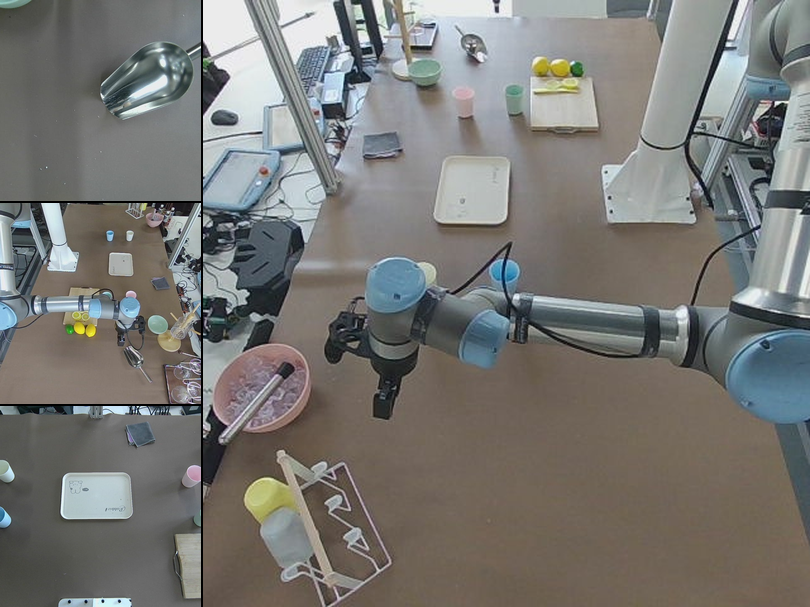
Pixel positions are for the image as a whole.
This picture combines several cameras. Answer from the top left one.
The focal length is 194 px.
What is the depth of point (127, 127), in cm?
34.3
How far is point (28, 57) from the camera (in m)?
0.345
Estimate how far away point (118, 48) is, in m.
0.338
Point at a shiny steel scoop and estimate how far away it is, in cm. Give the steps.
Pixel: (146, 79)
Edges: (148, 44), (185, 92)
Apparent size = sqrt((185 - 148)**2 + (92 - 44)**2) = 61 px
Real size ~ 9.3 cm
Depth = focal length * real size / apparent size = 194 * 9.3 / 61 = 29.6 cm
